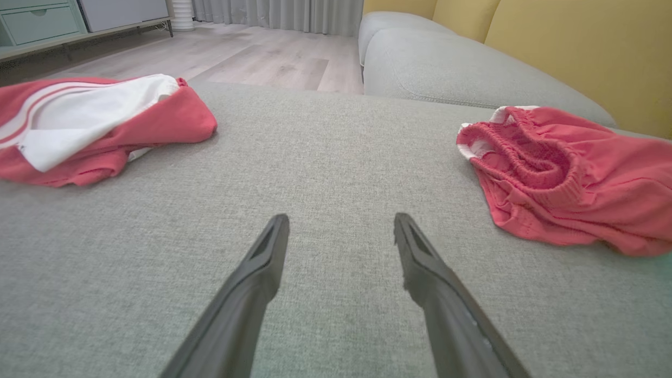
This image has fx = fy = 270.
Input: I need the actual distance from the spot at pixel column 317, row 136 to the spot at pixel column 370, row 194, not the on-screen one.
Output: 9.6 centimeters
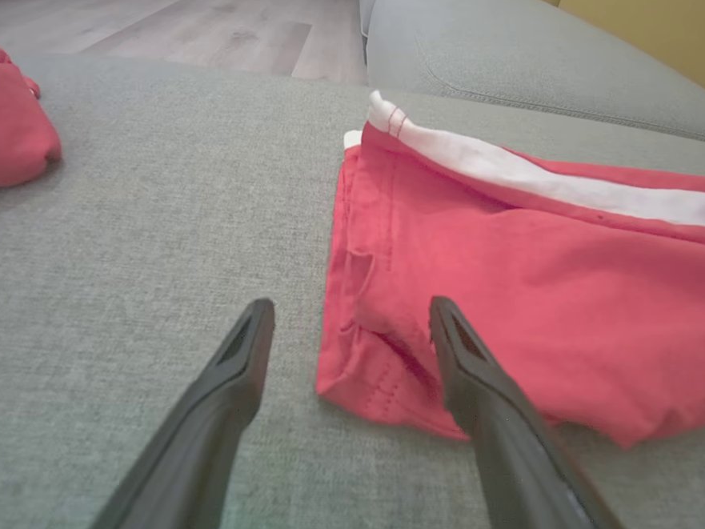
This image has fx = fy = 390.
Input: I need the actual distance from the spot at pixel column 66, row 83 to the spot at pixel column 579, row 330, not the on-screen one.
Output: 32.5 centimeters
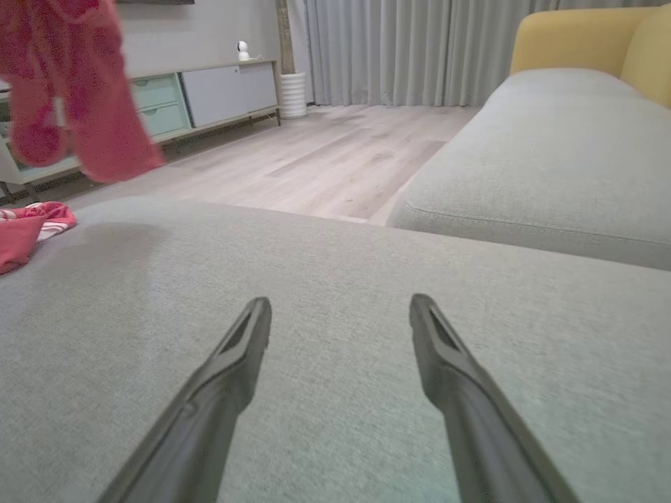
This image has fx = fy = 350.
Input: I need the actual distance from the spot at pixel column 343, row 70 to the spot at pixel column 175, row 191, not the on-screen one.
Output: 268.2 centimeters
